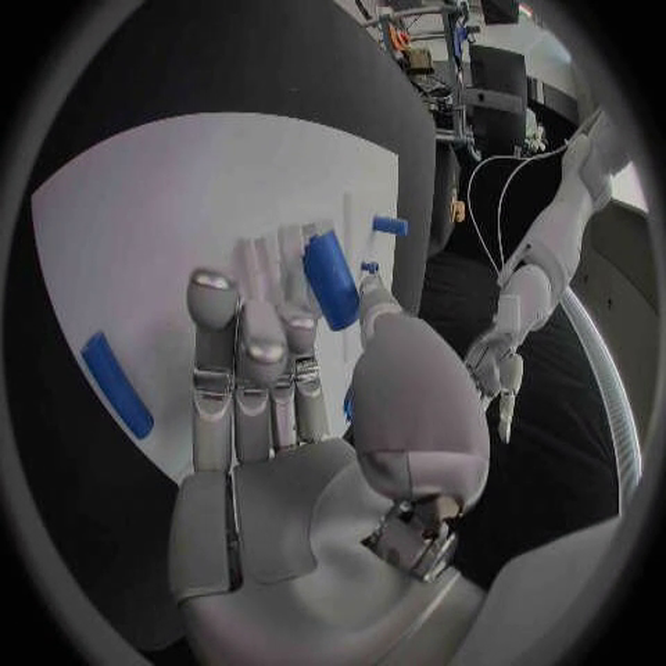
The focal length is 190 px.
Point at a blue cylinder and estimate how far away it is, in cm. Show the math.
Position in the image: (325, 264)
Edge pixels: (312, 288), (350, 274)
Span in pixels = sqrt((350 - 312)**2 + (288 - 274)**2) = 40 px
Real span ~ 3.0 cm
Depth = focal length * real span / span in pixels = 190 * 3.0 / 40 = 14.2 cm
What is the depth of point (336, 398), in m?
0.28
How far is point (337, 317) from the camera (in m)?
0.14
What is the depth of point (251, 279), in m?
0.12
